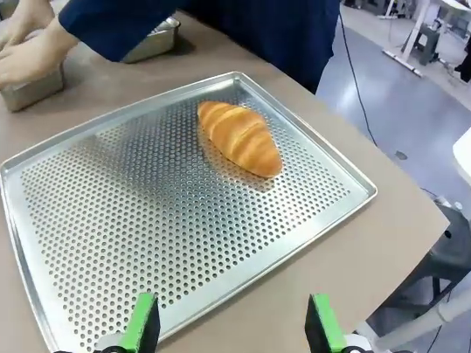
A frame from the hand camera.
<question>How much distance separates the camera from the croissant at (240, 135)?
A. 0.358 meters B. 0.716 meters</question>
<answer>A</answer>
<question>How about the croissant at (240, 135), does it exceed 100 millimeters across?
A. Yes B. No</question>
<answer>B</answer>
